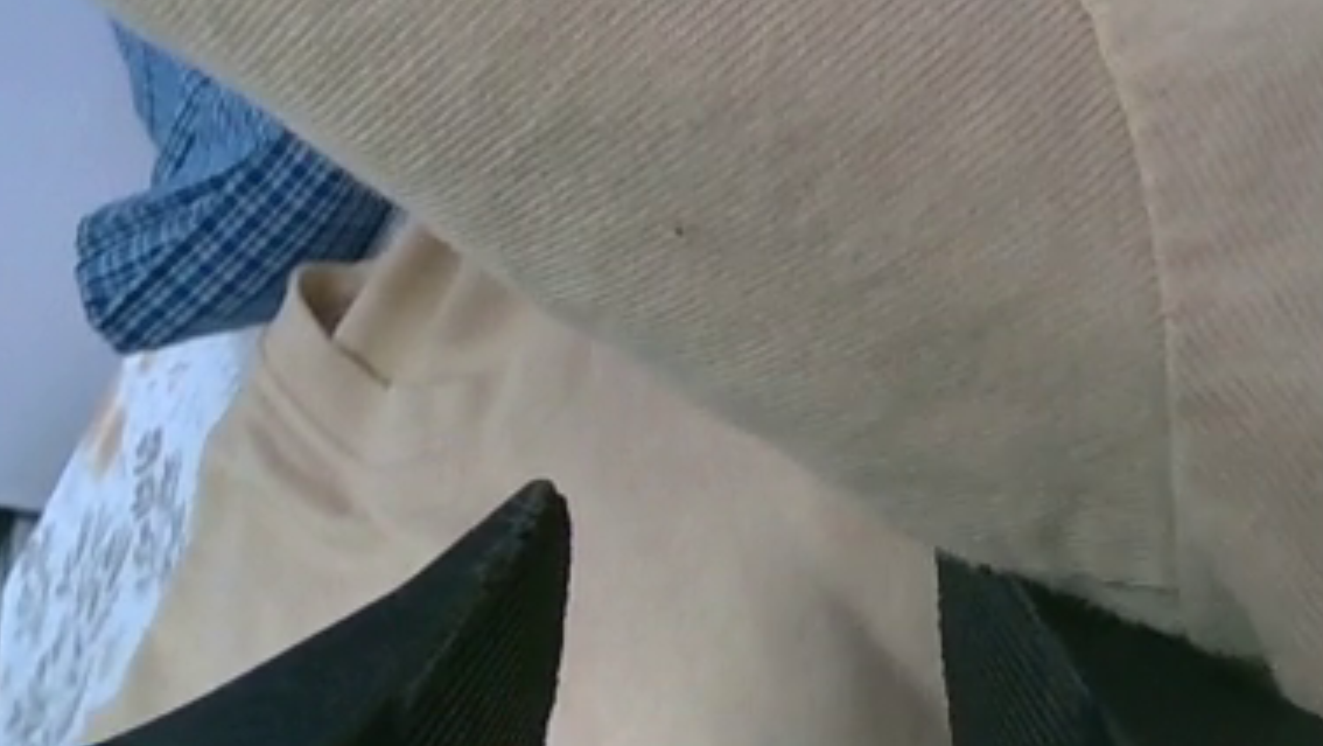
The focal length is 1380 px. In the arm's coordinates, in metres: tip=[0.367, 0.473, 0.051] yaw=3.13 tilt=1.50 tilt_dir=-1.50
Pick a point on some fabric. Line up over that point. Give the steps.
Fabric: pixel (194, 253)
Where the gripper would land: (931, 588)
Error right in the picture ~ -0.193 m
Error up in the picture ~ 0.138 m
Picture right, in the arm's axes = (cos(yaw), sin(yaw)) = (cos(3.13), sin(3.13)) = (-1.000, 0.012)
Picture up, in the arm's axes = (-sin(yaw), cos(yaw)) = (-0.012, -1.000)
Move = error right * picture right + error up * picture up = -0.193 * (-1.000, 0.012) + 0.138 * (-0.012, -1.000) = (0.191, -0.140) m
Target = tip + move = (0.367, 0.473) + (0.191, -0.140) = (0.558, 0.333) m
Length of the move = sqrt(0.191**2 + (-0.140)**2) = 0.237 m
Lined up before moving (within 0.02 m)? 0.237 >= 0.02, so no
